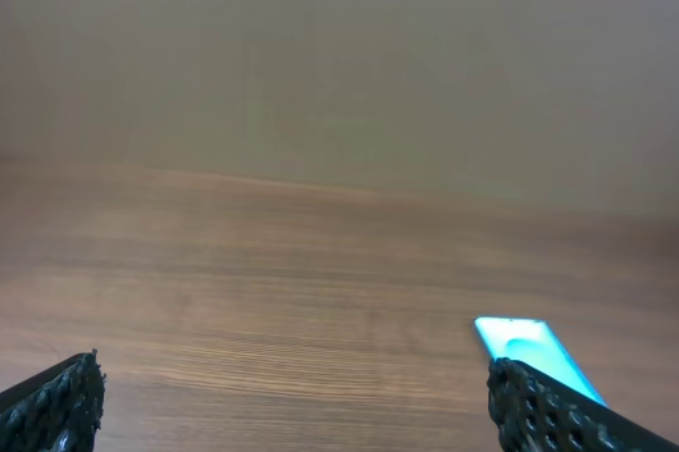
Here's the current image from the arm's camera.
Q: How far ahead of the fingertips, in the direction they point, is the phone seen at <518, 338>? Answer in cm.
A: 22.0
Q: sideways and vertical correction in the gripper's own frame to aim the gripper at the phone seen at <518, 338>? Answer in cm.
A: right: 19.2, down: 17.6
